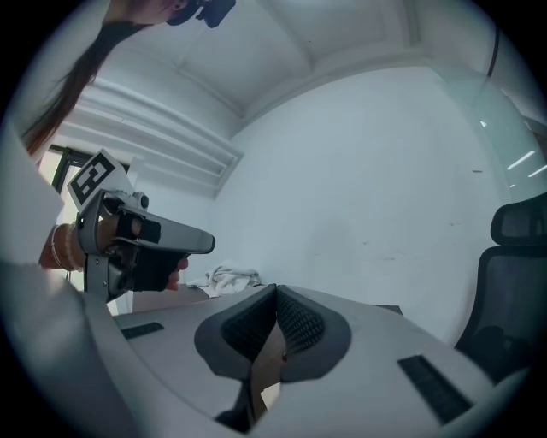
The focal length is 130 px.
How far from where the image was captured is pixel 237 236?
128.3cm

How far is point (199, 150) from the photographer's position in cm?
137.6

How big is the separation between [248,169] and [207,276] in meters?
1.13

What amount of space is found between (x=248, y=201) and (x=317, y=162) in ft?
2.42

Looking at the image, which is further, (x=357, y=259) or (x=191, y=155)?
(x=191, y=155)

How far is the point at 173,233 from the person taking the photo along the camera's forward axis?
0.368 feet

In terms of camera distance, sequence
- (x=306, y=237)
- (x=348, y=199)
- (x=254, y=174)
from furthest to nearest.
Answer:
(x=254, y=174)
(x=306, y=237)
(x=348, y=199)

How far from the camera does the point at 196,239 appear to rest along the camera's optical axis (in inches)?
5.02

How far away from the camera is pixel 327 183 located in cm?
80.5

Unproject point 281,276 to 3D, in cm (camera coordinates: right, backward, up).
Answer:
(4.9, -89.6, -40.3)

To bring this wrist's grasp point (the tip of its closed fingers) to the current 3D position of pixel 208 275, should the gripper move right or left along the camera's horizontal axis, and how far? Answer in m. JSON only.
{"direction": "left", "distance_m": 0.445}

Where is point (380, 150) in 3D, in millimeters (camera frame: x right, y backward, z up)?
(664, -620, 440)

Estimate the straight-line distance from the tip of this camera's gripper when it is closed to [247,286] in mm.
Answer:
799

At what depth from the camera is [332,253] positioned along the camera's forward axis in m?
0.71

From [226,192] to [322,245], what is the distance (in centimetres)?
132.2

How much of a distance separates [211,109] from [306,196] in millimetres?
2276

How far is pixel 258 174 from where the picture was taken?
4.098 ft

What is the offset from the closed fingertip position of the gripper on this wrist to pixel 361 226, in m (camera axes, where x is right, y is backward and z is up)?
(0.490, -0.542, 0.024)

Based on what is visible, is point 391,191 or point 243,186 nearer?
point 391,191

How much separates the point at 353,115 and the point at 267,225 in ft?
3.67

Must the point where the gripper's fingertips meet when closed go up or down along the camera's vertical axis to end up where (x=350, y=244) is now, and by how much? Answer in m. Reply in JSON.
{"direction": "down", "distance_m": 0.077}

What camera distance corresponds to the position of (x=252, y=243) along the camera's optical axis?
1130 mm

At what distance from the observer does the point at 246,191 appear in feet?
4.32

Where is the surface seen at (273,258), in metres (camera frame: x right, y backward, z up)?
(-0.014, -0.968, -0.288)

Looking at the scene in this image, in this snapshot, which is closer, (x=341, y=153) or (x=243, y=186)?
(x=341, y=153)

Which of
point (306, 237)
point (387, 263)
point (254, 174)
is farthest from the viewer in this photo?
point (254, 174)

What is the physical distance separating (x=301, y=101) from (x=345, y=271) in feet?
5.38
